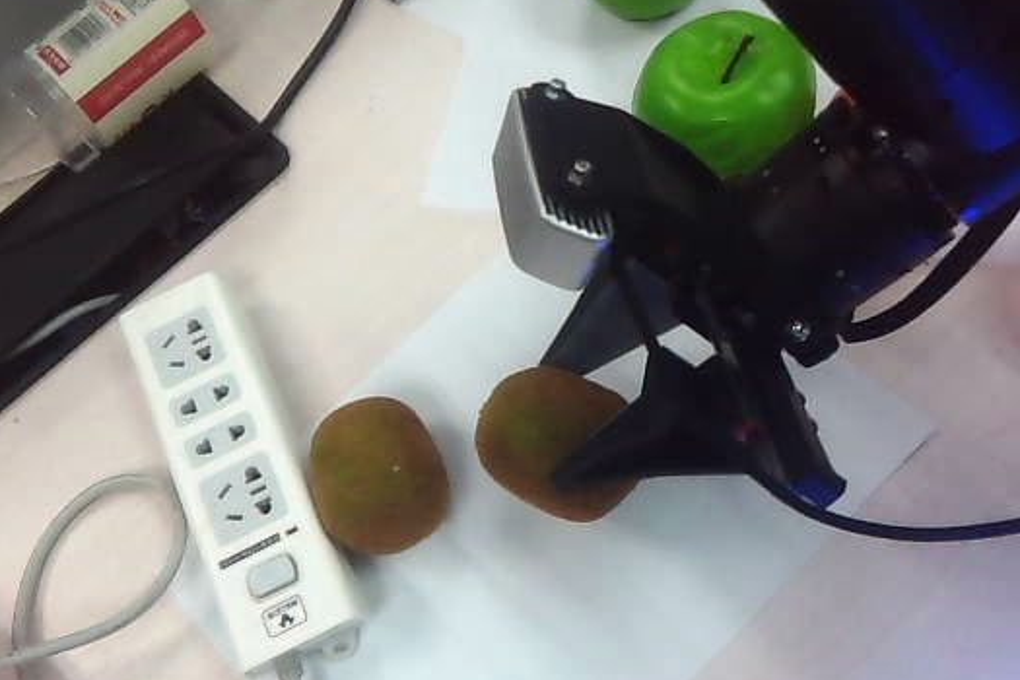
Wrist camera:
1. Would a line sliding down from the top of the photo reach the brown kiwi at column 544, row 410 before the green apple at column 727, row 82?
no
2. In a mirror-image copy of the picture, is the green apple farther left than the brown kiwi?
yes
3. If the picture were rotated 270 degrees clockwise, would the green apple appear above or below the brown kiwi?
above
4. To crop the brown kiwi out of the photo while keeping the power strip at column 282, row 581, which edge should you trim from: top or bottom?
top
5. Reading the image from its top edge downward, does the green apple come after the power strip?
no
